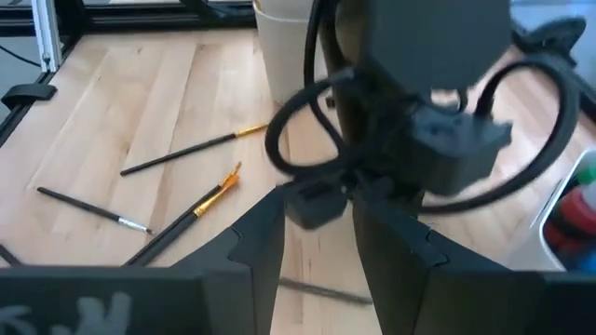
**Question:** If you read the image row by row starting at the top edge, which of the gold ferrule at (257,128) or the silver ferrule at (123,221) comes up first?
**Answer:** the gold ferrule

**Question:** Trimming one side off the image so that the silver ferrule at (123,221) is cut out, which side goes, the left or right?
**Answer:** left

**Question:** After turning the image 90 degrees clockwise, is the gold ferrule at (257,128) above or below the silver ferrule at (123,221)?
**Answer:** below

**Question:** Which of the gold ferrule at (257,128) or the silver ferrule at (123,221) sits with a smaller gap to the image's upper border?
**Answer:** the gold ferrule

